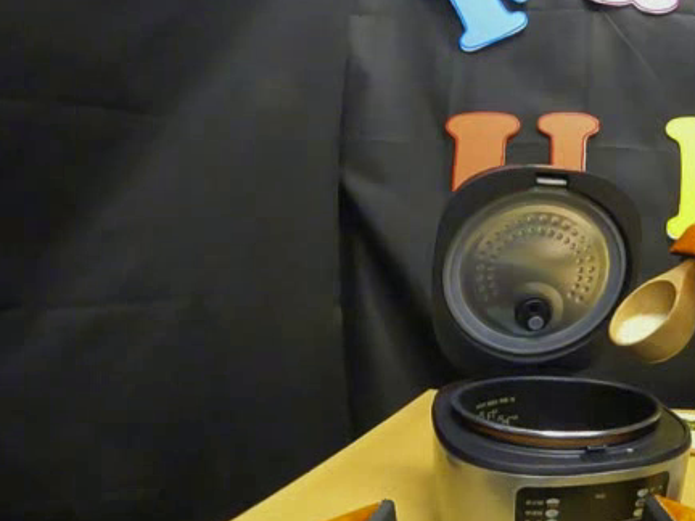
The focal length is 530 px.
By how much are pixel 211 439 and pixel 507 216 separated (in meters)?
0.730

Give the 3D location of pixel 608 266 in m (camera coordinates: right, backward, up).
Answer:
(0.271, -0.485, -0.005)

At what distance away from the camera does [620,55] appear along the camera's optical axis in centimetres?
92.3

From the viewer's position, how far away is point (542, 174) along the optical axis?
0.462m

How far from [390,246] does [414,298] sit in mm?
133

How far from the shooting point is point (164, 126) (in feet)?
2.862

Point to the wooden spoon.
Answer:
(653,315)

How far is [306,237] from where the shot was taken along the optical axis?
3.528 ft

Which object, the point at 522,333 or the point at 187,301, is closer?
the point at 522,333

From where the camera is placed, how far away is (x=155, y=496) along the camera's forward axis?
31.72 inches

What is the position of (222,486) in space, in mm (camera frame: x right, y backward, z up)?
(-279, -901, -475)

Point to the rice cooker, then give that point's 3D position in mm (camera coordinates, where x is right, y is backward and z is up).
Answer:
[555,476], at (136, -309, -175)

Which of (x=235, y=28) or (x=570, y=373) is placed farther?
(x=235, y=28)

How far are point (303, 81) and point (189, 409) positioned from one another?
2.537ft

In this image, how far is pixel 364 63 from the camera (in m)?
1.153

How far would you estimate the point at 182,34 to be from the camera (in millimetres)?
877

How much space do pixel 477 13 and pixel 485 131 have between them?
35.6cm

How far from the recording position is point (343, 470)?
1.959 feet

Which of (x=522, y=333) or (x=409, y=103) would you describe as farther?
(x=409, y=103)
